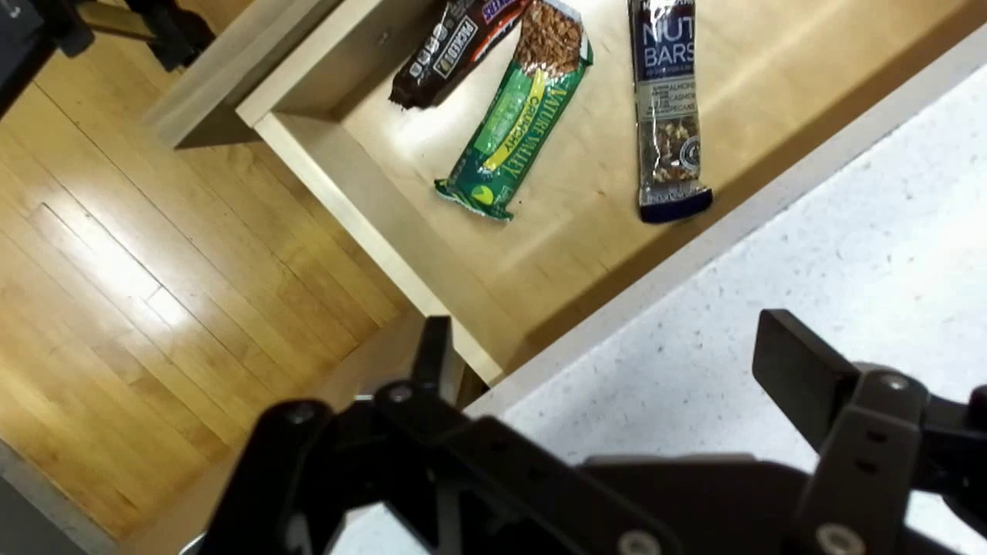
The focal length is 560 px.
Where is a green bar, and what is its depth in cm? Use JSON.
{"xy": [516, 139], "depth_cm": 34.3}
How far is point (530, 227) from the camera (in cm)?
38.2
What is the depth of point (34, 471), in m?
1.31
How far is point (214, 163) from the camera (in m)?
1.09
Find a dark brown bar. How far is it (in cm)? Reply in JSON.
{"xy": [454, 55], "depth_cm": 33.1}
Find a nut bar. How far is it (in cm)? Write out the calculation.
Location: (668, 116)
Edges: (636, 112), (697, 109)
Apparent size = sqrt((697 - 636)^2 + (112 - 109)^2) = 61 px
Actual size ≈ 3.6 cm
Distance from the camera = focal length * actual size / apparent size = 560 * 3.6 / 61 = 33.0 cm
